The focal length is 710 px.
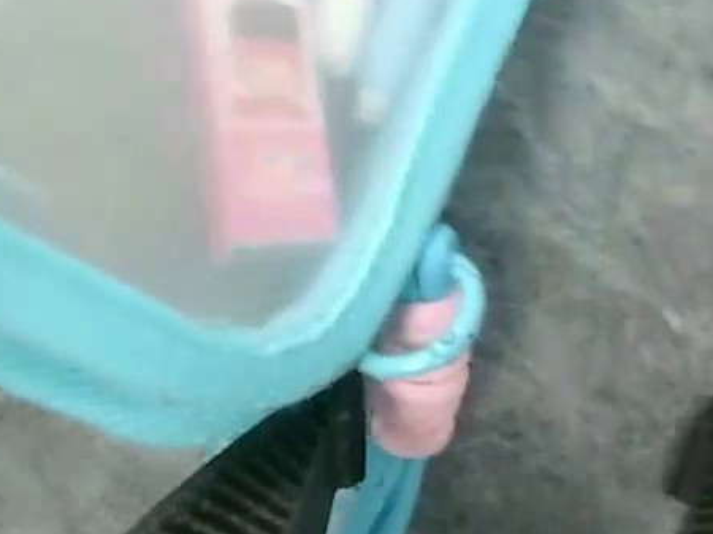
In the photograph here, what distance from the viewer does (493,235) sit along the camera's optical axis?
140 millimetres

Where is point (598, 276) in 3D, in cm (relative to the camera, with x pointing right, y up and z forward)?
(4.8, -0.2, 13.8)

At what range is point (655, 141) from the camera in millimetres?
142

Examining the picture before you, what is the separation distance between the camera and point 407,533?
0.132 metres

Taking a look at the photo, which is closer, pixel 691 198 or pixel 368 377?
pixel 368 377

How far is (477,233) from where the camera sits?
0.140 metres

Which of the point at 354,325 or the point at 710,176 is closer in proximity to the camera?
the point at 354,325

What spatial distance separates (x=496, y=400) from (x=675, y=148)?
6.4 cm

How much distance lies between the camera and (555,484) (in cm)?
13.3

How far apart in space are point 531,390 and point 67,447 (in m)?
0.087

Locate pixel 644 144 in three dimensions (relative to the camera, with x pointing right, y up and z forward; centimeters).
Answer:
(5.9, 2.5, 14.2)

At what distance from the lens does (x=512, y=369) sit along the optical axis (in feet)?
0.447

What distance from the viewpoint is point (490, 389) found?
0.136 meters

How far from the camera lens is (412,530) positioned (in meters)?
0.132

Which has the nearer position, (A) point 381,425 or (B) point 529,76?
(A) point 381,425

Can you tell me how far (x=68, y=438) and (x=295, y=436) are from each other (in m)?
0.051

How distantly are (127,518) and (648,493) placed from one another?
9.7 centimetres

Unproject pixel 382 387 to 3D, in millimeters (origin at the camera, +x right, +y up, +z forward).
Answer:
(4, -20, 117)

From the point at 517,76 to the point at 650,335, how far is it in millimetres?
59

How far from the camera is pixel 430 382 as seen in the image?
0.385ft

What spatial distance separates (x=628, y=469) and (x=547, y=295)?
37 mm
